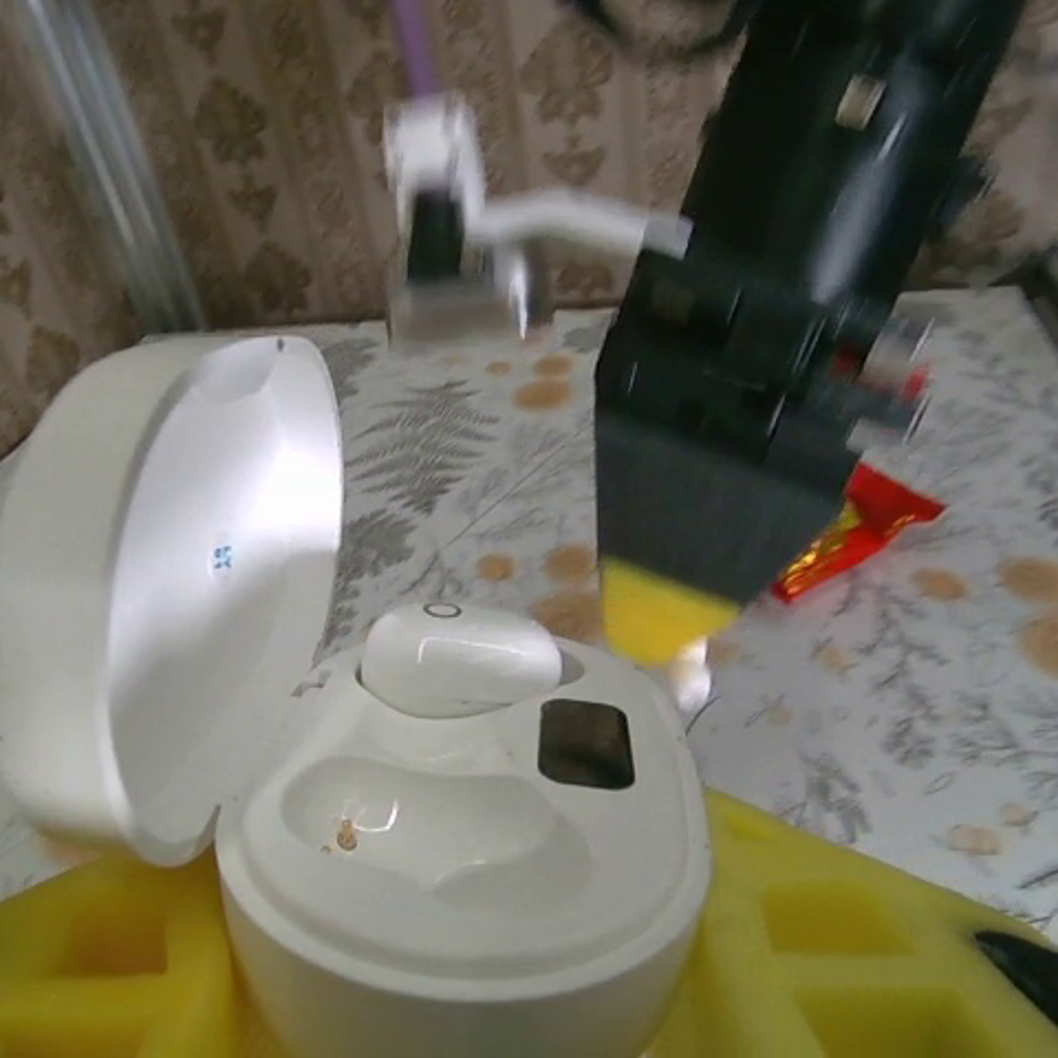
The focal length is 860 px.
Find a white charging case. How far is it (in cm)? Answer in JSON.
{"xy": [466, 882], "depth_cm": 6.2}
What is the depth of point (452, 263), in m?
0.208
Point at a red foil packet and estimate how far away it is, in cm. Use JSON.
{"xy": [878, 508], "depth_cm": 40.1}
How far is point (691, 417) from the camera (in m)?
0.197
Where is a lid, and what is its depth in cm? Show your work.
Pixel: (164, 571)
Opposite edges: (126, 845), (193, 336)
Size in the image = √((193 - 126)² + (845 - 336)²) = 513 px
Physical size ≈ 3.8 cm
Depth = focal length × physical size / size in the image = 860 × 3.8 / 513 = 6.4 cm
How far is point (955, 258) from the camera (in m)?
0.629
